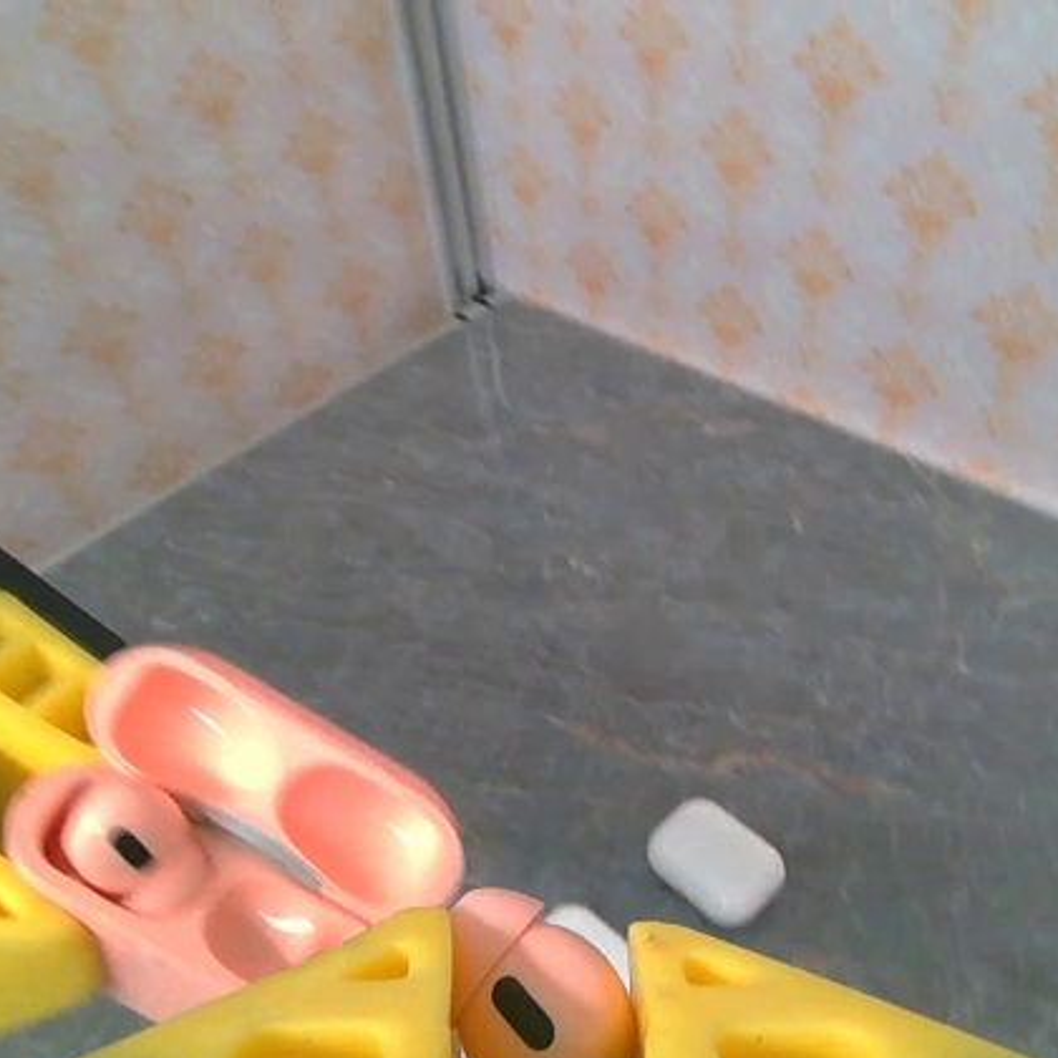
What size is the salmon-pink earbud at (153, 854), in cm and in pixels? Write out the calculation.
Actual size ≈ 2.1 cm
Opposite edges: (72, 808), (203, 883)
Apparent size = sqrt((203 - 72)^2 + (883 - 808)^2) = 151 px
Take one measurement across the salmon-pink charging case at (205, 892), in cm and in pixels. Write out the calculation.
Actual size ≈ 5.0 cm
Opposite edges: (130, 1006), (320, 718)
Apparent size = sqrt((320 - 130)^2 + (1006 - 718)^2) = 345 px
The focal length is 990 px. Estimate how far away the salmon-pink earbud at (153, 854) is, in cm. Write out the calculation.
Depth = focal length * actual size / apparent size = 990 * 2.1 / 151 = 13.8 cm
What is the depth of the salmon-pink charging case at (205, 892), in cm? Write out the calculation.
Depth = focal length * actual size / apparent size = 990 * 5.0 / 345 = 14.3 cm
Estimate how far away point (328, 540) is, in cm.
66.9
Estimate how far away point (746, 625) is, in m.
0.57
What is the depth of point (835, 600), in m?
0.58
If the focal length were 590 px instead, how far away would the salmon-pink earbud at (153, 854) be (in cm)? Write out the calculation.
Depth = focal length * actual size / apparent size = 590 * 2.1 / 151 = 8.2 cm
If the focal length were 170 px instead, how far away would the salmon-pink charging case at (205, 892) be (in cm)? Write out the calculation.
Depth = focal length * actual size / apparent size = 170 * 5.0 / 345 = 2.5 cm
